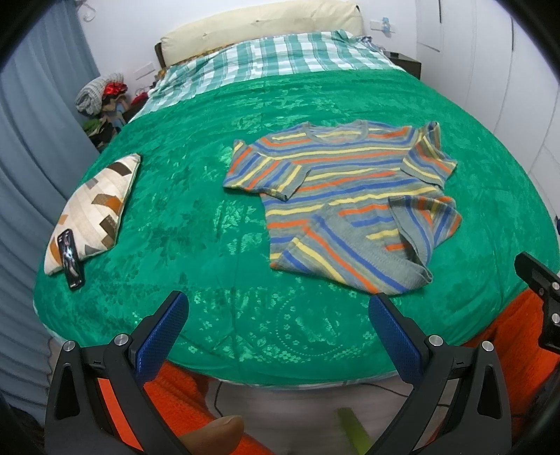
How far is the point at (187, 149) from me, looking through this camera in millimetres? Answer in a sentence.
The point at (187, 149) sits about 580mm away.
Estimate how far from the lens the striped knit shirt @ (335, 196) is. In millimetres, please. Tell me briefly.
379mm or so.
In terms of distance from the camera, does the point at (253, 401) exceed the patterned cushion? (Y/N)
Y
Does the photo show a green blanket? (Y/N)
Y
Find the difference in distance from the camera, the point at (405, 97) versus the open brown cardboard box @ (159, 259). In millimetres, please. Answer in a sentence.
I can't spot any open brown cardboard box.
